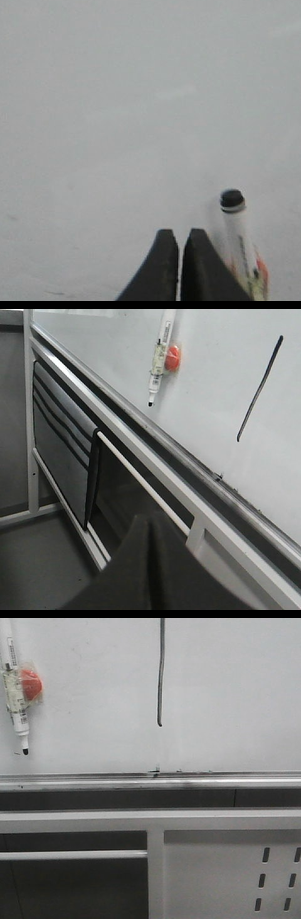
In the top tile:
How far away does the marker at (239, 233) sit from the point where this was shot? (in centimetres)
24.4 centimetres from the camera.

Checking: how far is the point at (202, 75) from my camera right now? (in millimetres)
It's about 238 millimetres away.

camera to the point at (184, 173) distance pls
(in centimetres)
About 24.7 centimetres from the camera.

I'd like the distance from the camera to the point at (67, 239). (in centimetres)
It's about 22.9 centimetres away.

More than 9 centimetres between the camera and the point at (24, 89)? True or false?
true

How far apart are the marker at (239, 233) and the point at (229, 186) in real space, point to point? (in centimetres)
Just about 3.2 centimetres.

